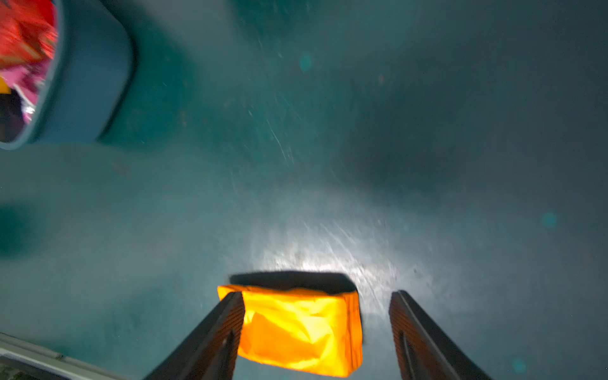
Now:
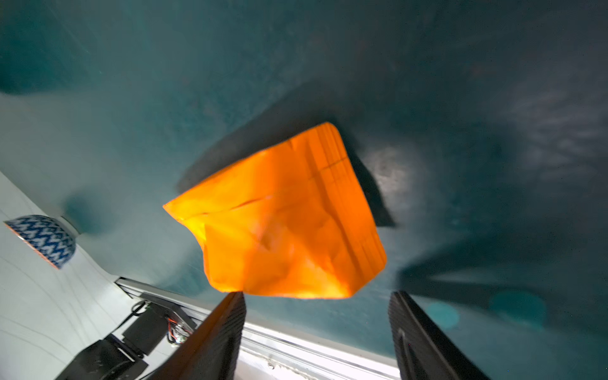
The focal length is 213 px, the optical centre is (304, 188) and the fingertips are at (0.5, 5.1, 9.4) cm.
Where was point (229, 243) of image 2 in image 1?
[277, 330]
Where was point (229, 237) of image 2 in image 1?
[278, 326]
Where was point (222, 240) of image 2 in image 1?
[270, 327]
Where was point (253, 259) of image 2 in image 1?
[299, 346]
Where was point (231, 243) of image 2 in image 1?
[279, 331]
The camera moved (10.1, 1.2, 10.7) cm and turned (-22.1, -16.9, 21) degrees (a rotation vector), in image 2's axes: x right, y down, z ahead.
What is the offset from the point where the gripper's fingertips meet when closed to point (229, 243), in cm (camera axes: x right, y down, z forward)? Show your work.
In image 1: (277, 330)
Lens distortion: small
Without the rotation = (277, 330) rotated by (22.1, 16.9, -21) degrees = (372, 225)
Shift in x = 372 - 229 = 143 px
Pixels from centre = 372 - 304 = 68 px
Depth = (focal length × move right - pixels from centre × move ahead) / shift = (213 × 10.1 - 68 × 10.7) / 143 = (2151.3 - 727.6) / 143 = 1423.7 / 143 = 10.0 cm
Right of the camera ≈ -3.5 cm
Down from the camera ≈ 2.4 cm
From the fingertips = (right, down, depth) - fingertips = (-3.5, 2.4, 10.0) - (0.5, 5.1, 9.4) = (-4.0, -2.7, 0.6) cm
Between the fingers? no
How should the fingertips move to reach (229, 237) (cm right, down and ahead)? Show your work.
In image 1: (278, 326)
Lens distortion: small
Without the rotation = (278, 326) rotated by (22.1, 16.9, -21) degrees = (372, 222)
Shift in x = 372 - 229 = 143 px
Pixels from centre = 372 - 304 = 68 px
Depth = (focal length × move right - pixels from centre × move ahead) / shift = (213 × 10.1 - 68 × 10.7) / 143 = (2151.3 - 727.6) / 143 = 1423.7 / 143 = 10.0 cm
Right of the camera ≈ -3.5 cm
Down from the camera ≈ 2.1 cm
From the fingertips = (right, down, depth) - fingertips = (-3.5, 2.1, 10.0) - (0.5, 5.1, 9.4) = (-4.0, -3.0, 0.6) cm
Between the fingers? no
